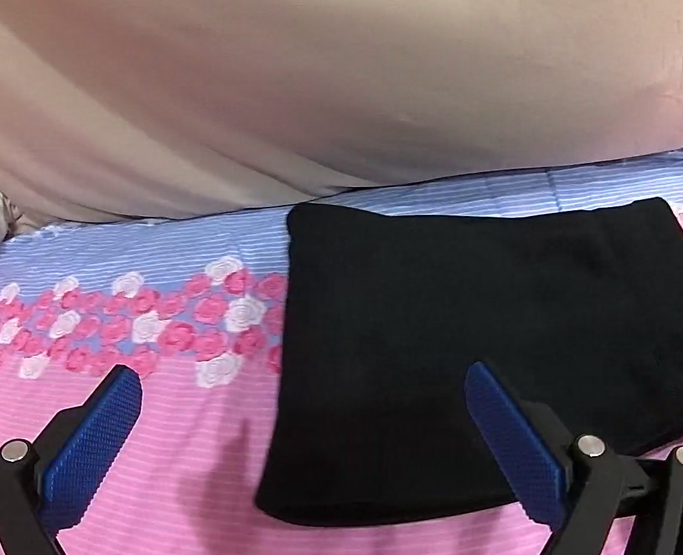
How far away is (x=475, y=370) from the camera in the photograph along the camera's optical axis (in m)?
0.110

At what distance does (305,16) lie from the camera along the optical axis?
0.205 m

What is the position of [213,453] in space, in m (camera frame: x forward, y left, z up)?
(0.225, 0.078, -0.112)

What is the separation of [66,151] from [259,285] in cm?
25.2

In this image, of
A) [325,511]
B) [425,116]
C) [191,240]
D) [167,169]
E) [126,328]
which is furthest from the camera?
[191,240]

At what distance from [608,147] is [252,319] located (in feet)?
1.234

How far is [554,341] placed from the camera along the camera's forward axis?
0.201 m

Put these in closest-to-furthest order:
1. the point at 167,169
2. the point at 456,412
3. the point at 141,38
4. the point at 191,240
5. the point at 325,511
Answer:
the point at 325,511 < the point at 456,412 < the point at 141,38 < the point at 167,169 < the point at 191,240

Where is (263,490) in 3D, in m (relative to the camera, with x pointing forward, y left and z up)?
(0.164, 0.034, -0.100)

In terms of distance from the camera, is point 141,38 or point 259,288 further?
point 259,288

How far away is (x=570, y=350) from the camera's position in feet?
0.640

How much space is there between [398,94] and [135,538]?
13.43 inches

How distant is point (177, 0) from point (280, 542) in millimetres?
327

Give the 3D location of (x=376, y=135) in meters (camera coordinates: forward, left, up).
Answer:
(0.303, -0.030, 0.113)

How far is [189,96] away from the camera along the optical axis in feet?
0.891

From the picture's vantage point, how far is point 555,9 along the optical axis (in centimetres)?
19.5

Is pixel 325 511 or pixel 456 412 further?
pixel 456 412

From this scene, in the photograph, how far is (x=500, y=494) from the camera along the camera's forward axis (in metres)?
0.155

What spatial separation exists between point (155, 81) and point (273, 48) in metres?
0.104

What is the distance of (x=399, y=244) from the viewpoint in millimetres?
268

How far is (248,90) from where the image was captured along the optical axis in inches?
10.35

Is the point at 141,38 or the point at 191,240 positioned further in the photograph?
the point at 191,240

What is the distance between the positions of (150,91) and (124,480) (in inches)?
11.48
